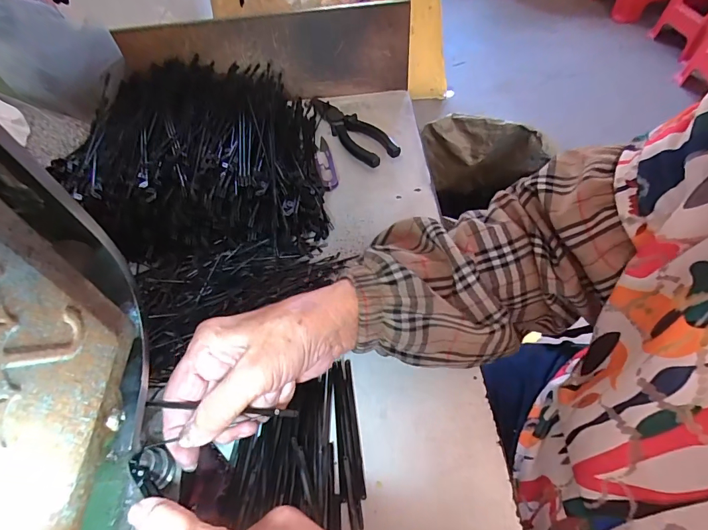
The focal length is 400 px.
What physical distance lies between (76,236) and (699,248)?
0.313 metres

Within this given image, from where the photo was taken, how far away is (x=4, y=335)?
11.7 centimetres

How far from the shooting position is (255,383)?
8.96 inches

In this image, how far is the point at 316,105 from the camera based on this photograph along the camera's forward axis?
1.810 ft

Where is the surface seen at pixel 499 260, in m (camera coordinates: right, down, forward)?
(0.104, -0.003, 0.284)

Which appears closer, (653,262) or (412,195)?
(653,262)

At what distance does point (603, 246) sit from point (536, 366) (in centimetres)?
21.8

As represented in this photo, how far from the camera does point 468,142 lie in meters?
0.806

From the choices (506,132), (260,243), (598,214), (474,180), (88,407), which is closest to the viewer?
(88,407)

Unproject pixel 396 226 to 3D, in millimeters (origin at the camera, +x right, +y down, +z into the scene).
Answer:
(35, -31, 323)

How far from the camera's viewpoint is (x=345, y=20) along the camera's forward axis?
511mm

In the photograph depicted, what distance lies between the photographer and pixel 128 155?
41.8 cm

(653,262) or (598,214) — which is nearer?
(653,262)

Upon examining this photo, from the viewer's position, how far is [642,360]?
0.221 m

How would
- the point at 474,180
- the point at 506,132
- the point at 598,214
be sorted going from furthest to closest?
the point at 474,180, the point at 506,132, the point at 598,214

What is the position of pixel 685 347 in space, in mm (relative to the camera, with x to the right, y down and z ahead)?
(162, 40, 194)

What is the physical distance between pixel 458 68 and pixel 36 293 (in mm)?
2385

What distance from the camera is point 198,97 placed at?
0.493m

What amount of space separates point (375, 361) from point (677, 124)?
25.1cm

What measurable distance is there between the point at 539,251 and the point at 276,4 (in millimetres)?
1356

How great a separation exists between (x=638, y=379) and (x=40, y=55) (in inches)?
24.19

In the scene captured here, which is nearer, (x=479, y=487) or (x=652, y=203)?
(x=652, y=203)

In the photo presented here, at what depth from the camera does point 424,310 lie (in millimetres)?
258
